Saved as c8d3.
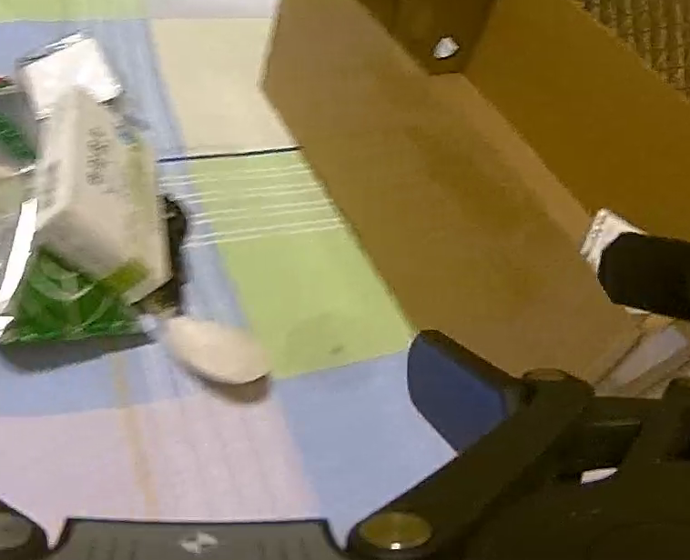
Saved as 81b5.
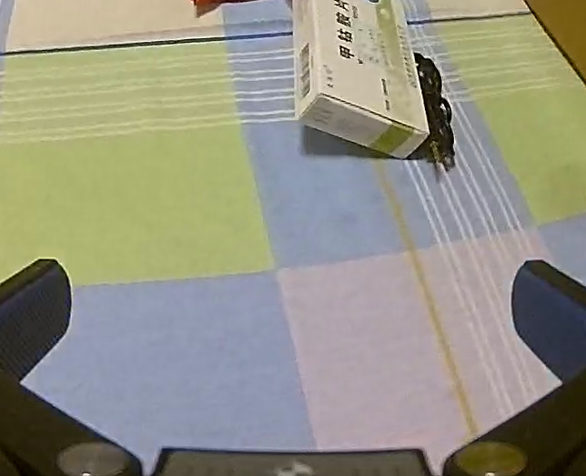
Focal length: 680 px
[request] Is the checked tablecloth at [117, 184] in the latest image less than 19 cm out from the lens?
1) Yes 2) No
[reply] 2
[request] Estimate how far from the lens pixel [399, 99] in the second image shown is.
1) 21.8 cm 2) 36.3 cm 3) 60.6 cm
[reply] 2
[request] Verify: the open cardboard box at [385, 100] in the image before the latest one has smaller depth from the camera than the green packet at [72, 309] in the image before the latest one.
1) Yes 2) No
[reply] 2
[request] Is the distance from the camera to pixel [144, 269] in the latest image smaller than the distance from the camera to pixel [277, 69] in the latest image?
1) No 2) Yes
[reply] 2
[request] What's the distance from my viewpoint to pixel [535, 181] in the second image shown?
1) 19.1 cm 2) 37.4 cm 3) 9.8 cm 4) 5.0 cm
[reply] 2
